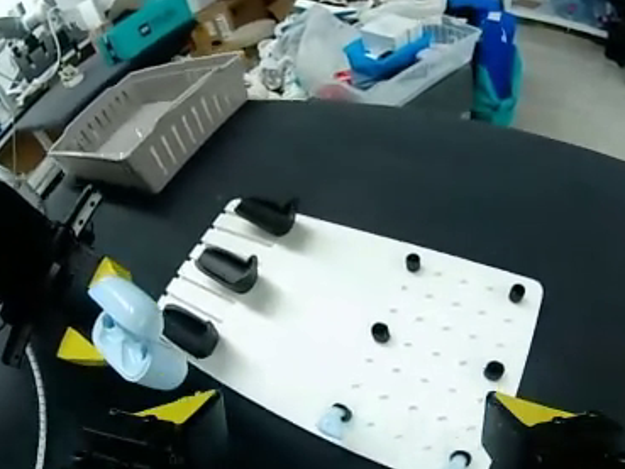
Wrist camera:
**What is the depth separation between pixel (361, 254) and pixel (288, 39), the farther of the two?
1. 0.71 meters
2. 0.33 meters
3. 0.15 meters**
1. 0.71 meters

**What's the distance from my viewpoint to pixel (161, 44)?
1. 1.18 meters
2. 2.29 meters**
1. 1.18 meters

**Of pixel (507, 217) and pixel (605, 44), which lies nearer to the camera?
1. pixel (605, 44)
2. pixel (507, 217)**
2. pixel (507, 217)

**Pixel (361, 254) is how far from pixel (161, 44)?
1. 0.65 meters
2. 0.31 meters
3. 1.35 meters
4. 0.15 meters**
3. 1.35 meters

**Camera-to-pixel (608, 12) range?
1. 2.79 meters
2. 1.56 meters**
2. 1.56 meters

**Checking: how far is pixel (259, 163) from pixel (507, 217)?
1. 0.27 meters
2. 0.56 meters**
1. 0.27 meters

